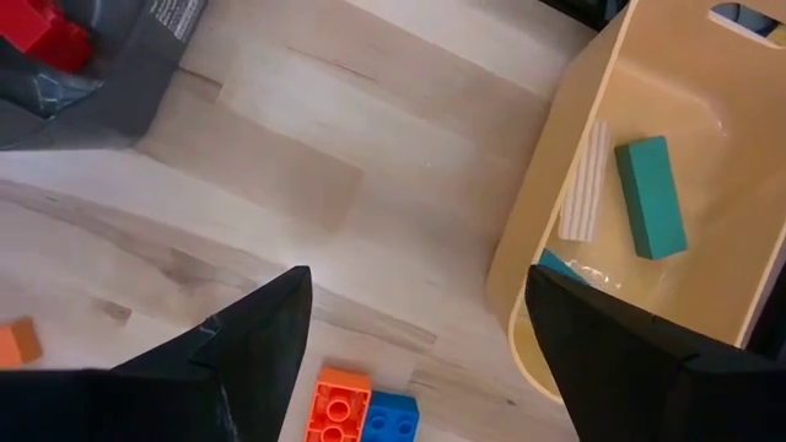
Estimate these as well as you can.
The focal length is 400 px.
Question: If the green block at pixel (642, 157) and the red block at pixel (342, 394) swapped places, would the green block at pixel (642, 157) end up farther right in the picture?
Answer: no

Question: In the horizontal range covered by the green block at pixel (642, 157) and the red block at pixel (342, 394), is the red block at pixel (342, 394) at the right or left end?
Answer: left

